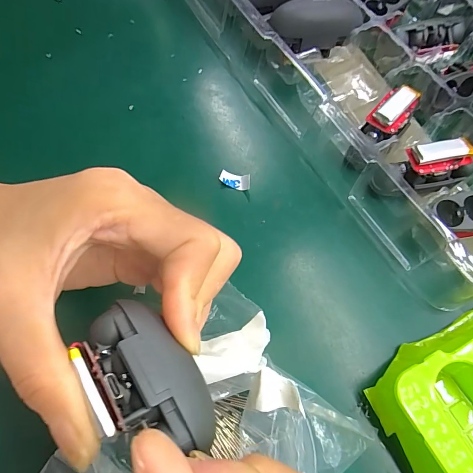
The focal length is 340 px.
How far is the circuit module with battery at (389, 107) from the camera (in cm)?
22.0
